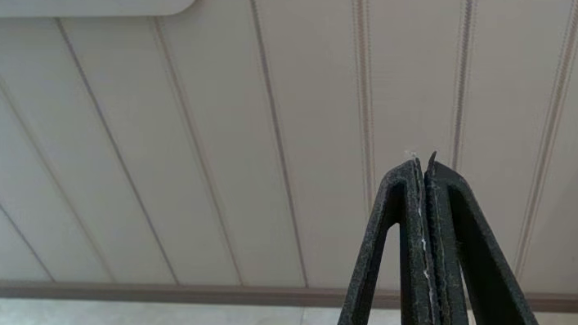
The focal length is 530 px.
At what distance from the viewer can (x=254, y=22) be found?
2.078ft

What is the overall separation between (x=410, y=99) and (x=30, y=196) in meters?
0.602

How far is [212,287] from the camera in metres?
0.979

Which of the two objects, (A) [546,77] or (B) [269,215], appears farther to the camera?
(B) [269,215]

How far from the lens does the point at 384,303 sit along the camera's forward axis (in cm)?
93.3

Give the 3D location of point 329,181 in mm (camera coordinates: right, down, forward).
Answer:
(61, 28, 773)

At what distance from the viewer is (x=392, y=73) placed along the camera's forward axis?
0.644 m

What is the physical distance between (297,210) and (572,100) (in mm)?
420

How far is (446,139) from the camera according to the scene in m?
0.689

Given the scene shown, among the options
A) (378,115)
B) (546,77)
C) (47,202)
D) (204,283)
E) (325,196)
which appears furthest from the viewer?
(204,283)

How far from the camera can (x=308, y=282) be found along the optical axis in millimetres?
934

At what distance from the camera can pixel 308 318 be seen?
93.9cm

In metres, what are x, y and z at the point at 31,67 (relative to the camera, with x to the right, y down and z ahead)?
(-0.314, -0.116, 0.727)

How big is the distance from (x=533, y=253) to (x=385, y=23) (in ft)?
1.495

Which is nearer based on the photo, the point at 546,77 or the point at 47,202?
the point at 546,77

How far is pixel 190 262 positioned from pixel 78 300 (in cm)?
25.0

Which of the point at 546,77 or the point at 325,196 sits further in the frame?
the point at 325,196

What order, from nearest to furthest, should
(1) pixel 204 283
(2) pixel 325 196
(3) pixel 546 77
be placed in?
(3) pixel 546 77 → (2) pixel 325 196 → (1) pixel 204 283

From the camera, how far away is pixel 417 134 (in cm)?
69.3

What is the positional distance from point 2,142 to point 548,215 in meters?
0.792

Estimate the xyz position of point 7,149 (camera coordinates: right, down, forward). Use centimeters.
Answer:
(-39.3, -1.6, 82.8)

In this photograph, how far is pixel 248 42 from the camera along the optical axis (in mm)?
652

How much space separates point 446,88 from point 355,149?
15.3 cm
